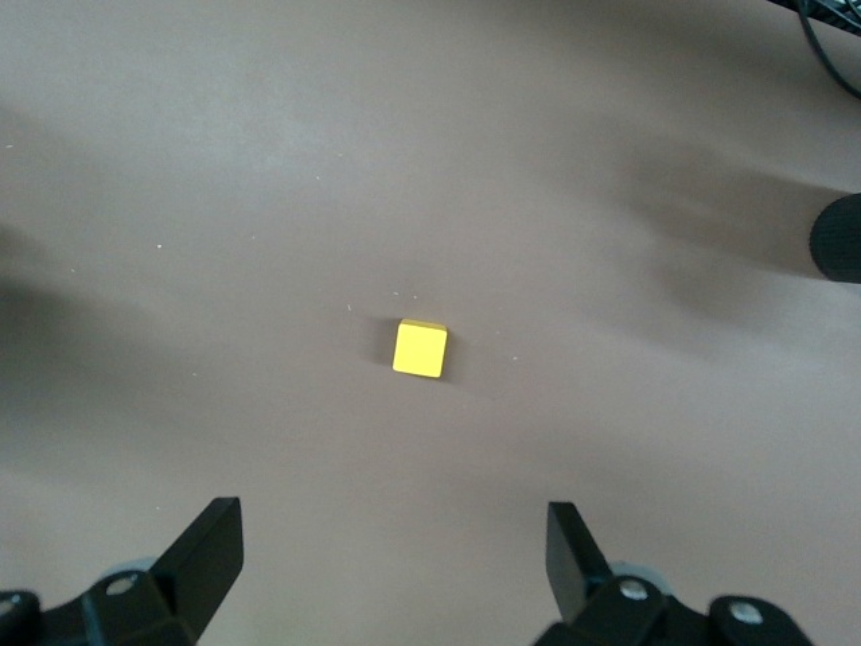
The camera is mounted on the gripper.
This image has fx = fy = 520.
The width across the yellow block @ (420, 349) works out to 5.0 cm.
